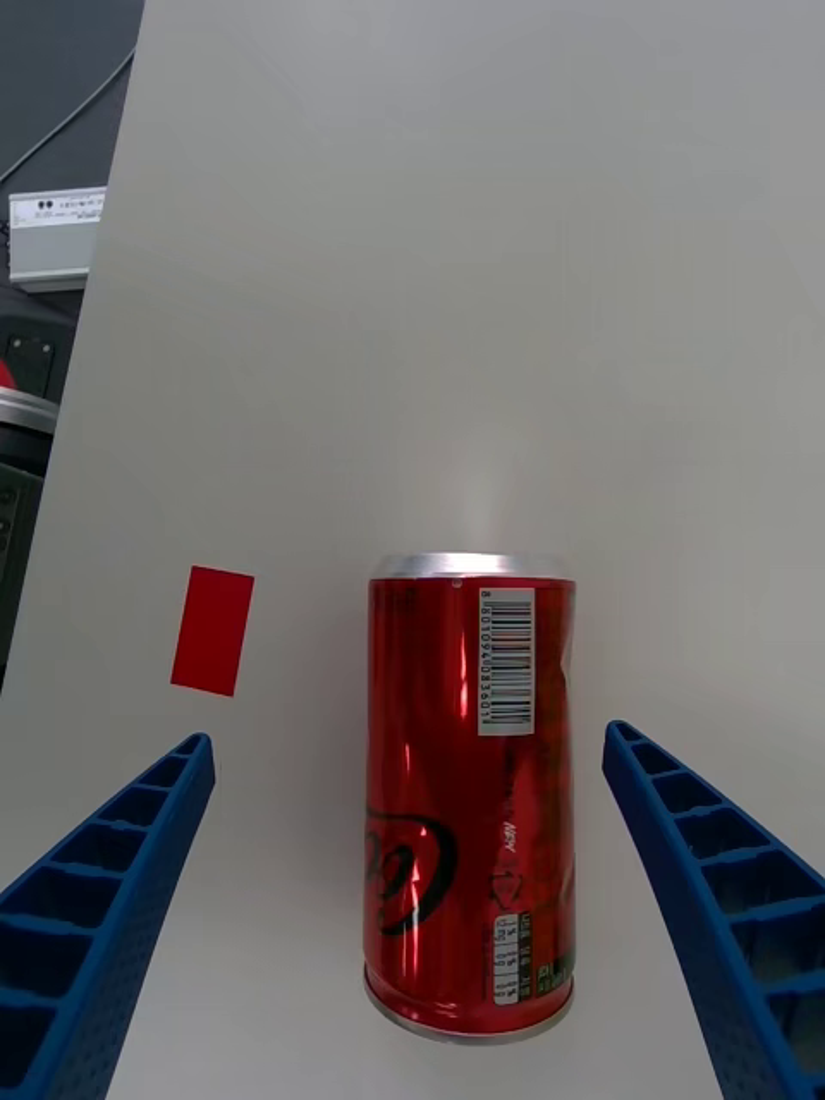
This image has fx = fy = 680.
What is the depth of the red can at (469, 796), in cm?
15.7
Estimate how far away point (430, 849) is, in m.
0.146
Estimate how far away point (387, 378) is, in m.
0.204
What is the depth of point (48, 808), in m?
0.196
